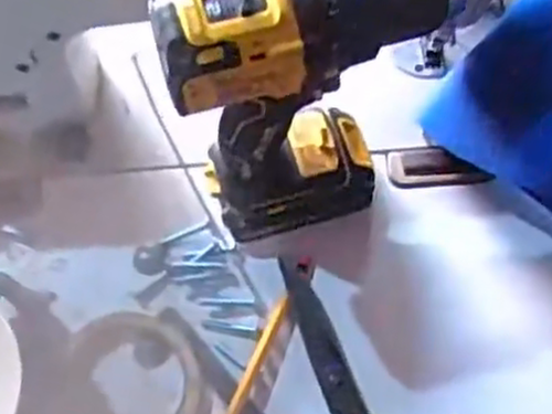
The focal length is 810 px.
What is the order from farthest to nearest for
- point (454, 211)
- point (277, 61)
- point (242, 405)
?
point (454, 211) → point (242, 405) → point (277, 61)

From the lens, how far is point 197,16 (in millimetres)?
384

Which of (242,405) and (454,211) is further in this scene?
(454,211)

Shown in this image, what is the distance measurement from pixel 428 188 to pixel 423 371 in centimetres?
13.6

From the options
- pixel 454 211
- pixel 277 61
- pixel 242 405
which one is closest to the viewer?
pixel 277 61

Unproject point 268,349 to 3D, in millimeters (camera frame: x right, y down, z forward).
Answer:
(-5, 96, 544)

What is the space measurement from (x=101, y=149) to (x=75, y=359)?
160 mm

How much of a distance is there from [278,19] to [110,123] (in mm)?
264

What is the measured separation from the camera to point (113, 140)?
61.2 centimetres

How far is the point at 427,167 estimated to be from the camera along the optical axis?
59.6cm

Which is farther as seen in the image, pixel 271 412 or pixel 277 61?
pixel 271 412

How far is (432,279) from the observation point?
1.888 feet

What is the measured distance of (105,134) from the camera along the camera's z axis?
2.015ft

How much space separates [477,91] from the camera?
0.58 m

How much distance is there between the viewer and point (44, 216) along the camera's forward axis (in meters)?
0.59

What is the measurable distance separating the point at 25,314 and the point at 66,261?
4.7 cm

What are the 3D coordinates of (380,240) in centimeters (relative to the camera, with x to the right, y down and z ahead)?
(7.4, 2.4, 57.8)

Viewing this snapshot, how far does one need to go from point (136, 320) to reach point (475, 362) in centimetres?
23.5

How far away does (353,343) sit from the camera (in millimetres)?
550

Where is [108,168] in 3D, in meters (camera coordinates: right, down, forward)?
(-0.124, -0.028, 0.604)

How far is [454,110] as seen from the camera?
23.38 inches

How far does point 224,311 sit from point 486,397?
0.19m

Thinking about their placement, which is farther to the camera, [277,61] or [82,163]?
[82,163]
